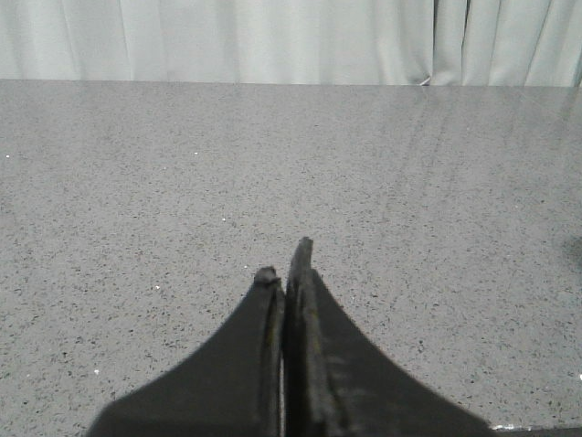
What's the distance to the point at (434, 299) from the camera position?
35.6 cm
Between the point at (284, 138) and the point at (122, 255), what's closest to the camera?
the point at (122, 255)
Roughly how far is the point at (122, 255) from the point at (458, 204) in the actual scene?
33.5 cm
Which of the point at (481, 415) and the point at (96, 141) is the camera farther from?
the point at (96, 141)
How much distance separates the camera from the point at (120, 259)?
38.5 cm
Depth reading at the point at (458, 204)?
47.4 cm
